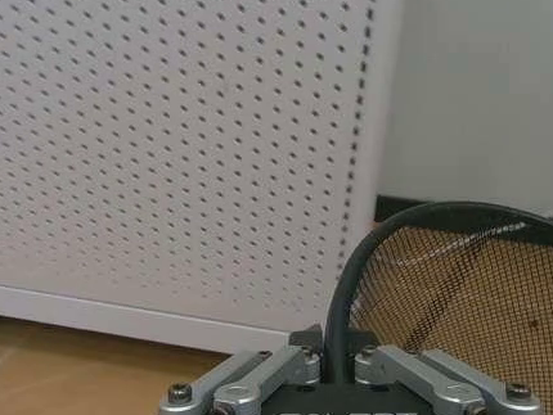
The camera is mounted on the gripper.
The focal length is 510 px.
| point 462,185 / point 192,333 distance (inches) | 25.1 |
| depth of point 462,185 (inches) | 38.1 |
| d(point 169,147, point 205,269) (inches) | 5.2 |
